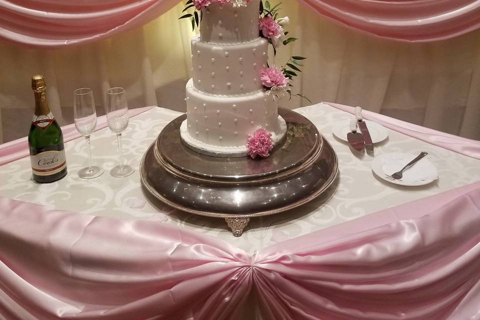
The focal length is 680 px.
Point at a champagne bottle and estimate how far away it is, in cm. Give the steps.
Pixel: (45, 138)
Edges: (37, 75), (50, 181)
Size in the image = sqrt((50 - 37)**2 + (181 - 75)**2) = 107 px
Actual size ~ 28.3 cm
Depth = focal length * actual size / size in the image = 680 * 28.3 / 107 = 179.9 cm
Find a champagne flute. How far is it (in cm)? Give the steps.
Pixel: (85, 126)
Edges: (81, 88), (91, 178)
Size in the image = sqrt((91 - 81)**2 + (178 - 88)**2) = 91 px
Actual size ~ 24.1 cm
Depth = focal length * actual size / size in the image = 680 * 24.1 / 91 = 180.1 cm
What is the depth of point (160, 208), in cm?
174.0
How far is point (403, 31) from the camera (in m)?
2.574
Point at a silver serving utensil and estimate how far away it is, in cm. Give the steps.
Pixel: (364, 129)
Edges: (356, 107), (371, 151)
Size in the image = sqrt((371 - 356)**2 + (151 - 107)**2) = 46 px
Actual size ~ 14.4 cm
Depth = focal length * actual size / size in the image = 680 * 14.4 / 46 = 212.9 cm
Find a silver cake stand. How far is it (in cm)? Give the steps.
Pixel: (240, 175)
Edges: (141, 181), (338, 169)
Size in the image = sqrt((338 - 141)**2 + (181 - 169)**2) = 197 px
Actual size ~ 50.1 cm
Depth = focal length * actual size / size in the image = 680 * 50.1 / 197 = 172.9 cm
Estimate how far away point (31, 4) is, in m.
2.435
